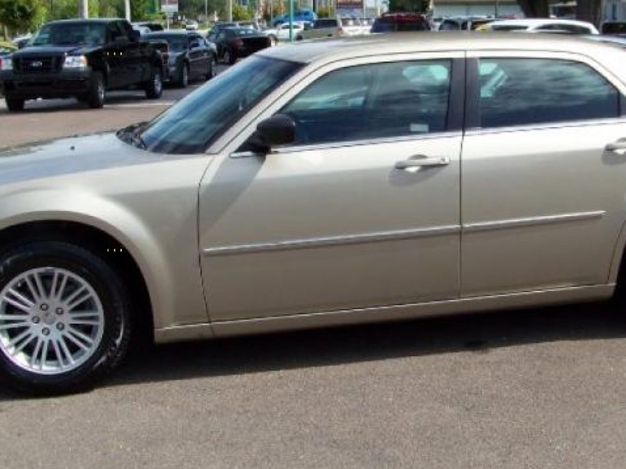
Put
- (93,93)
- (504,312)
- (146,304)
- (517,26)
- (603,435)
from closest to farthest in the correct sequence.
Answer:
(603,435) → (146,304) → (504,312) → (517,26) → (93,93)

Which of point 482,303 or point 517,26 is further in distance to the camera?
point 517,26

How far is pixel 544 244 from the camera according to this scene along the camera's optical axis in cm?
536

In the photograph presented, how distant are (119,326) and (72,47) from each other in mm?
17359

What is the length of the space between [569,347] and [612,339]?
0.28m

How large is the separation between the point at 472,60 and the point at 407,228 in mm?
999

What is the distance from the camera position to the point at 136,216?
4984 millimetres

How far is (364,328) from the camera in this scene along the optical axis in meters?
6.00

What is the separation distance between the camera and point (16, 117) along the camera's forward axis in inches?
816

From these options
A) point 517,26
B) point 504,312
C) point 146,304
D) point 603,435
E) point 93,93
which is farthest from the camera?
point 93,93

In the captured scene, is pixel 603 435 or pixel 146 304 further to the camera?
pixel 146 304

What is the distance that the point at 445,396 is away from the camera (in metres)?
4.91

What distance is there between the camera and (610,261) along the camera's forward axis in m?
5.49

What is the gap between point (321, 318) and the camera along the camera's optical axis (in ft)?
17.2

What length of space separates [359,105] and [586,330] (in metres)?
1.82

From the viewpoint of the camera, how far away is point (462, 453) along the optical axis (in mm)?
4300

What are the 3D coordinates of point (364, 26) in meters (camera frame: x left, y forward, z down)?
(-2.49, 49.72, -10.02)

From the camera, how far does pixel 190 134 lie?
213 inches

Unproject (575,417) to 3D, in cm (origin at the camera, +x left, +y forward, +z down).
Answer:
(-117, 461, 81)

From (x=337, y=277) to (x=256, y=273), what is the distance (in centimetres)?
40

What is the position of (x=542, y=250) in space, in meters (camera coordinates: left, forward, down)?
(-1.20, 5.36, 0.09)

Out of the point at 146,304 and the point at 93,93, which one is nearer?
the point at 146,304

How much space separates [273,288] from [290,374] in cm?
47
